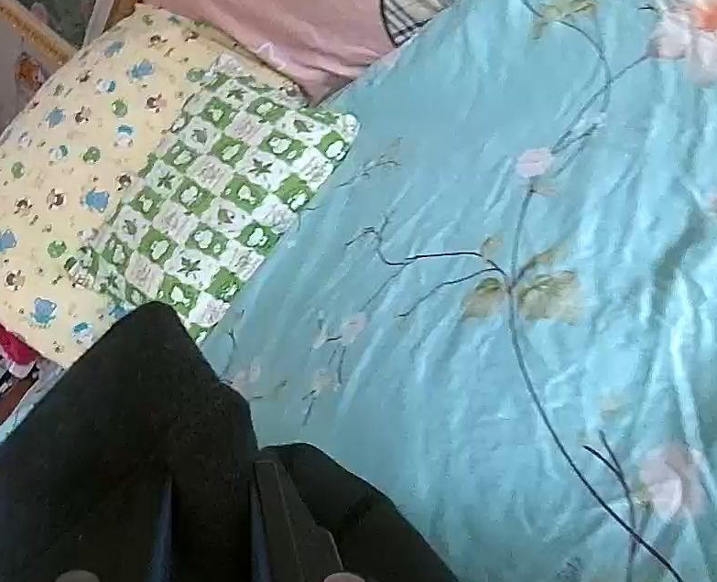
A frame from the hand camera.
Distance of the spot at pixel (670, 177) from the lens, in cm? 26.0 cm
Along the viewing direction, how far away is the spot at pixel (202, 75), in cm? 71.2 cm
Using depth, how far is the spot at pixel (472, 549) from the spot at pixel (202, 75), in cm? 69.0 cm
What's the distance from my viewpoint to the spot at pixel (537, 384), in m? 0.244 m
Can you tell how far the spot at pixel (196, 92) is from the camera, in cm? 70.6 cm
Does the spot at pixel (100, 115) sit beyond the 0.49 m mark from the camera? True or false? true
